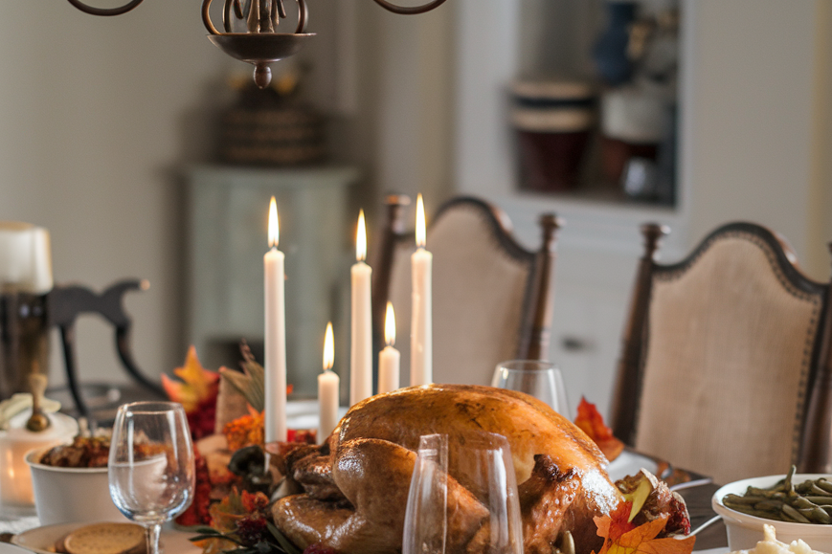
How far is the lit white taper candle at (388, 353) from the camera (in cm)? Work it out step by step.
Endpoints: (390, 302), (388, 392)
Actual size ≈ 9.1 cm
Size in the image = √((390 − 388)² + (392 − 302)²) = 90 px
Focal length ≈ 2470 px
Distance = focal length × actual size ÷ size in the image = 2470 × 9.1 ÷ 90 = 249.7 cm
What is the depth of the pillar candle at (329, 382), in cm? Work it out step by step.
Endpoints: (329, 322), (328, 436)
Actual size ≈ 11.7 cm
Size in the image = √((329 − 328)² + (436 − 322)²) = 114 px
Distance = focal length × actual size ÷ size in the image = 2470 × 11.7 ÷ 114 = 253.5 cm
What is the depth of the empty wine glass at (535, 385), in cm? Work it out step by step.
Endpoints: (494, 369), (567, 399)
Actual size ≈ 8.2 cm
Size in the image = √((567 − 494)² + (399 − 369)²) = 79 px
Distance = focal length × actual size ÷ size in the image = 2470 × 8.2 ÷ 79 = 256.4 cm
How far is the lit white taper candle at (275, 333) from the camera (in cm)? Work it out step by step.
Endpoints: (274, 198), (274, 441)
Actual size ≈ 24.4 cm
Size in the image = 441 − 198 = 243 px
Distance = focal length × actual size ÷ size in the image = 2470 × 24.4 ÷ 243 = 248.0 cm
